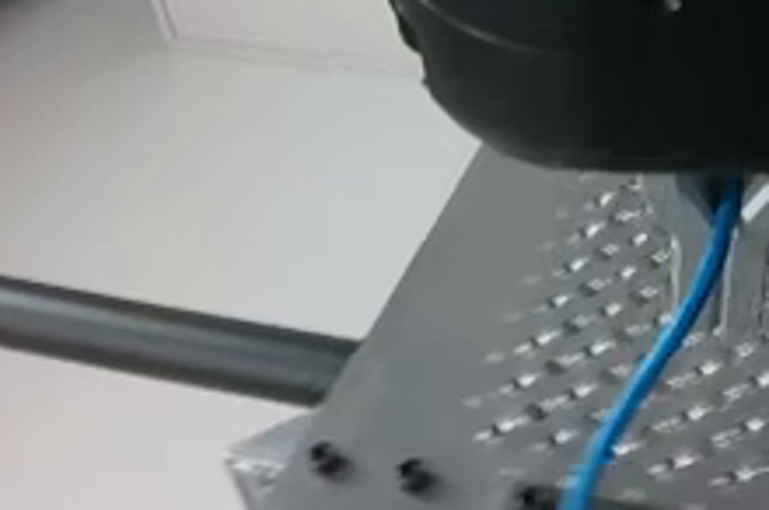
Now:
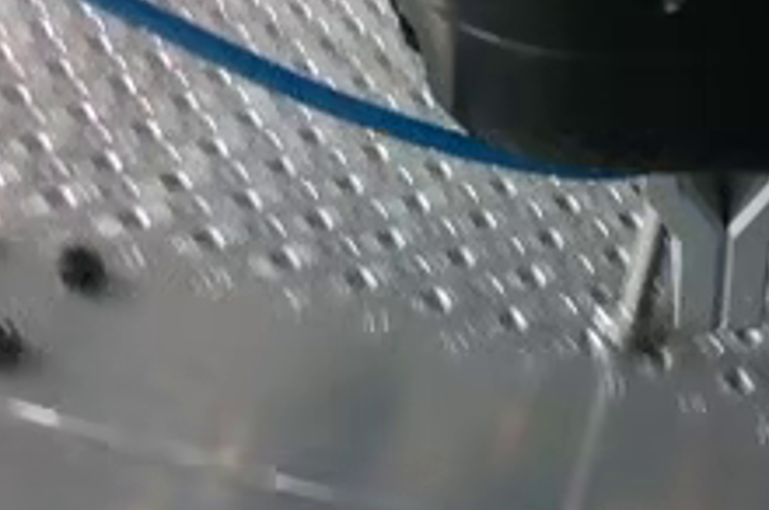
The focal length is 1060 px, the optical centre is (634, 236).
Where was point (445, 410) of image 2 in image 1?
out of view
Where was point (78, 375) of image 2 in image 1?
out of view
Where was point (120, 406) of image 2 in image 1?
out of view
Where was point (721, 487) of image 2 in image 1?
out of view
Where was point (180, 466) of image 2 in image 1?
out of view
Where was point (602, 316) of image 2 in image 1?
out of view
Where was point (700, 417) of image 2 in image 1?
out of view
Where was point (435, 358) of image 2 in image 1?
out of view
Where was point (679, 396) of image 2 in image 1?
out of view
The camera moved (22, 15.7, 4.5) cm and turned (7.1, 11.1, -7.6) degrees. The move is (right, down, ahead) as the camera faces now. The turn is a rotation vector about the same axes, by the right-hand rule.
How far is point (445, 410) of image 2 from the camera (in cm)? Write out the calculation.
Same point in image 1: out of view, so can't triangulate
Depth ≈ 23.7 cm
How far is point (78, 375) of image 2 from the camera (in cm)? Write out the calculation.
Same point in image 1: out of view, so can't triangulate
Depth ≈ 22.5 cm
